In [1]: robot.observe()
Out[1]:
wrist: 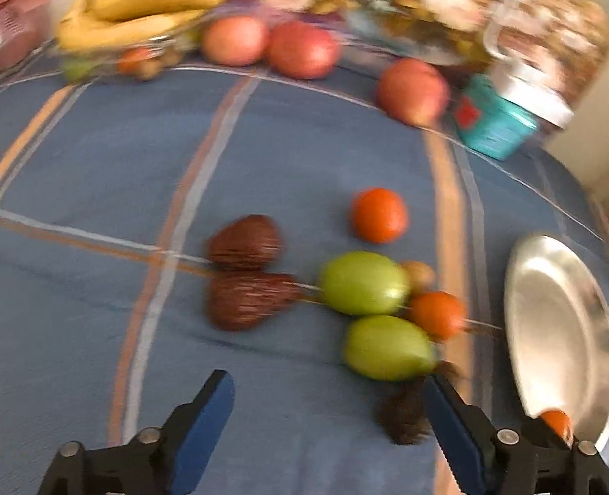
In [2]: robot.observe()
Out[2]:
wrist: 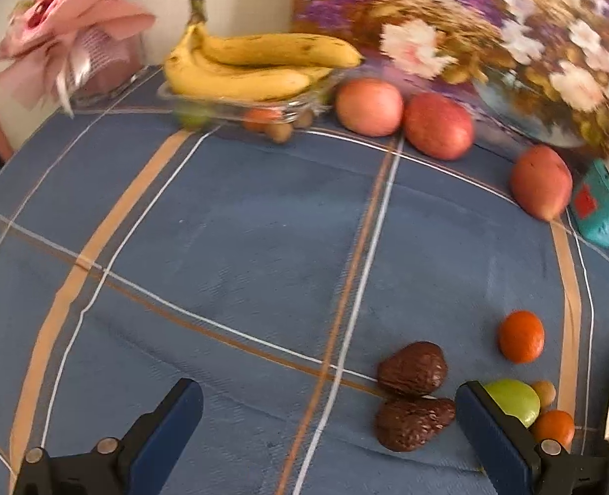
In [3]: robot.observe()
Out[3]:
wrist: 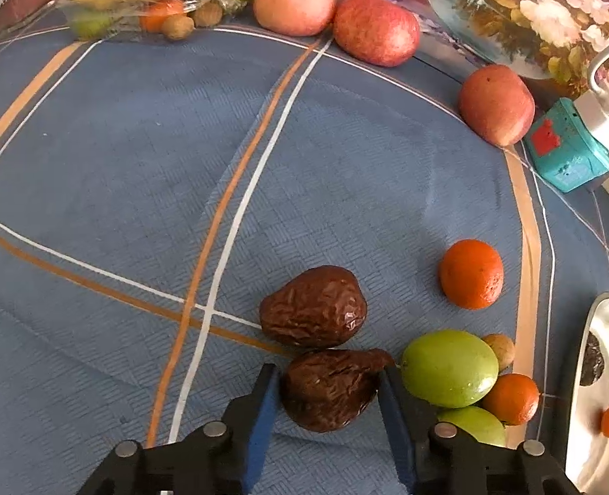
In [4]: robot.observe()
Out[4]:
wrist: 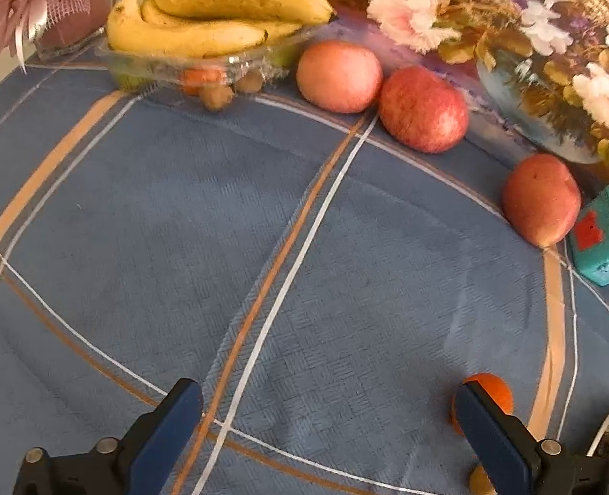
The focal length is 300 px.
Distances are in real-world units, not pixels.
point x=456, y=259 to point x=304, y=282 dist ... 105 millimetres
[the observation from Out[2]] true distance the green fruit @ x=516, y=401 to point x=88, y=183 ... 434 millimetres
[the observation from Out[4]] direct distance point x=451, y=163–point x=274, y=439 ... 251 millimetres
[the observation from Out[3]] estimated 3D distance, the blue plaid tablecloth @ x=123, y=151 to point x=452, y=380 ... 206 millimetres
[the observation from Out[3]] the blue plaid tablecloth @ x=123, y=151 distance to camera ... 146 millimetres
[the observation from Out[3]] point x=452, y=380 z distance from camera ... 112 millimetres
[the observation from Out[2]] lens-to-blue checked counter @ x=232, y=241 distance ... 230 millimetres
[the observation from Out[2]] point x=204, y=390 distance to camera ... 169 millimetres
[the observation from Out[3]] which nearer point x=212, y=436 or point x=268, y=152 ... point x=212, y=436
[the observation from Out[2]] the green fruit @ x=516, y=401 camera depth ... 136 millimetres
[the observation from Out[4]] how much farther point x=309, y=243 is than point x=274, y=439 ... 52 millimetres
